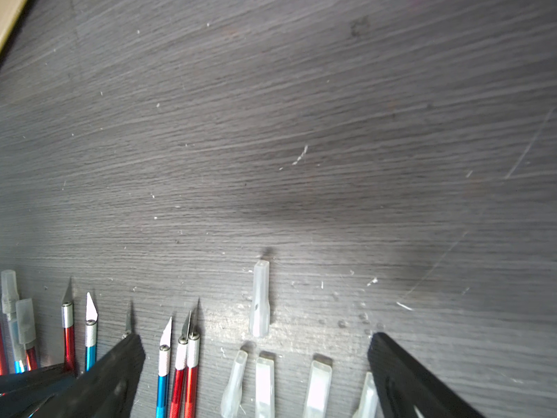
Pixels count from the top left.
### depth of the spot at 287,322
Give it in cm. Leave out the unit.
14.4

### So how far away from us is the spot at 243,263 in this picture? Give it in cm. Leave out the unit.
14.8

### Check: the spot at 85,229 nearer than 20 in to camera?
Yes.

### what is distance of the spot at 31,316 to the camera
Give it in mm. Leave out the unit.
222

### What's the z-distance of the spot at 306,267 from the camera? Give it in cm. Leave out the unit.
13.6

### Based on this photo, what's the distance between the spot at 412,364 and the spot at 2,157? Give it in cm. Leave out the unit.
36.4

